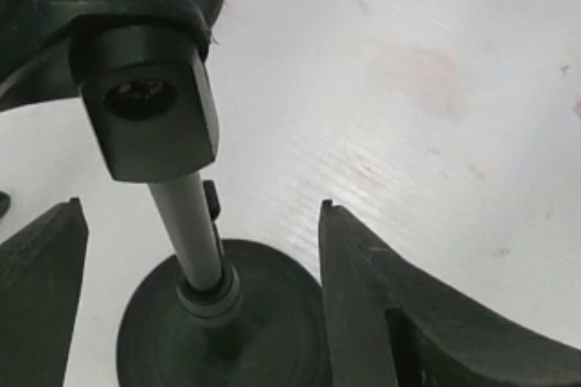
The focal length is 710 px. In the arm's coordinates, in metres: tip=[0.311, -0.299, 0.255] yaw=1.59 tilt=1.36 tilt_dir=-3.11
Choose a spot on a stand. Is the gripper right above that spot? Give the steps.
Stand: pixel (223, 369)
Spot straight below the gripper: (201, 223)
Error right in the image ≈ -0.011 m (measured parallel to the ground, though from here the point appears right of the landing spot)
Error up in the image ≈ 0.007 m (measured parallel to the ground, though from here the point appears below the landing spot)
Image right, in the arm's axes = (cos(yaw), sin(yaw)) = (cos(1.59), sin(1.59)) = (-0.019, 1.000)
Image up, in the arm's axes = (-sin(yaw), cos(yaw)) = (-1.000, -0.019)
Move = error right * image right + error up * image up = -0.011 * (-0.019, 1.000) + 0.007 * (-1.000, -0.019) = (-0.007, -0.011) m
Goal = tip + move = (0.311, -0.299) + (-0.007, -0.011) = (0.304, -0.310) m
Distance to move = sqrt((-0.007)^2 + (-0.011)^2) = 0.013 m
Lined up (within 0.02 m)? 0.013 < 0.02, so yes
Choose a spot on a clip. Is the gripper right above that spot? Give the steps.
Clip: pixel (2, 27)
Spot straight below the gripper: (201, 223)
Error right in the image ≈ -0.025 m
Error up in the image ≈ 0.011 m
Image right, in the arm's axes = (cos(yaw), sin(yaw)) = (cos(1.59), sin(1.59)) = (-0.019, 1.000)
Image up, in the arm's axes = (-sin(yaw), cos(yaw)) = (-1.000, -0.019)
Move = error right * image right + error up * image up = -0.025 * (-0.019, 1.000) + 0.011 * (-1.000, -0.019) = (-0.011, -0.025) m
Goal = tip + move = (0.311, -0.299) + (-0.011, -0.025) = (0.300, -0.324) m
Distance to move = sqrt((-0.011)^2 + (-0.025)^2) = 0.027 m
Lined up (within 0.02 m)? 0.027 >= 0.02, so no
